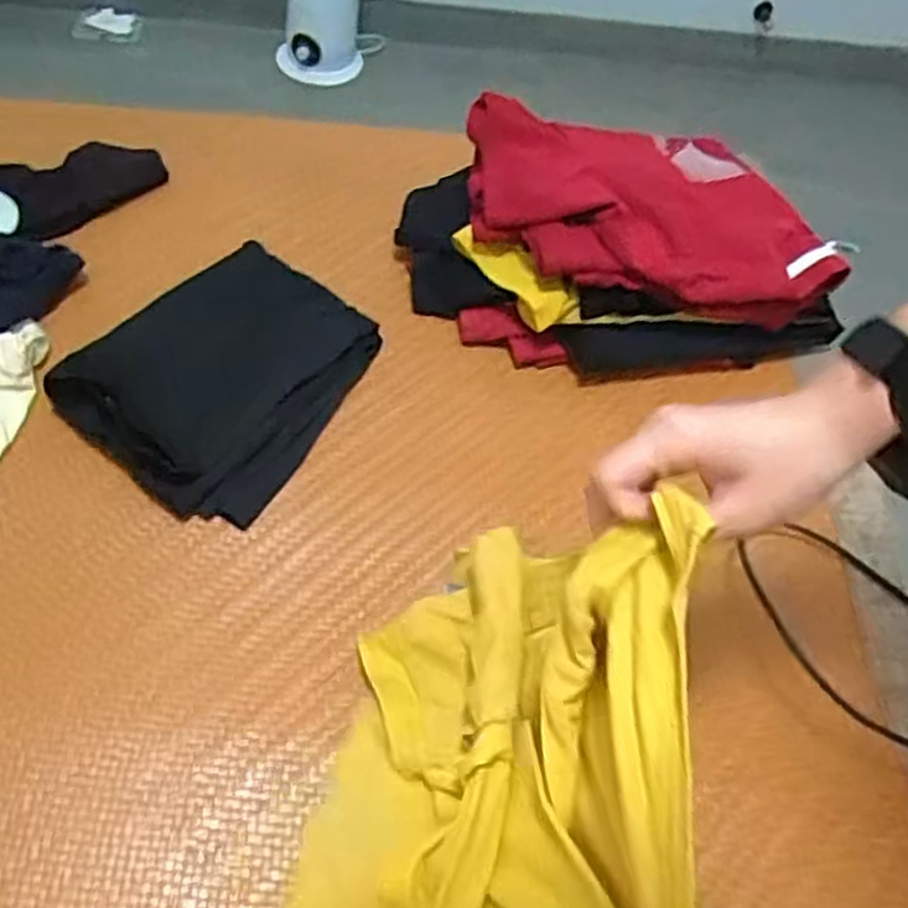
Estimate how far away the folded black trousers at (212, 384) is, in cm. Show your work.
Endpoints: (313, 278), (139, 486)
Real size ≈ 22.2 cm
Size in the image = √((313 − 139)² + (486 − 278)²) = 271 px
Focal length ≈ 830 px
Distance = focal length × real size / size in the image = 830 × 22.2 / 271 = 68.0 cm
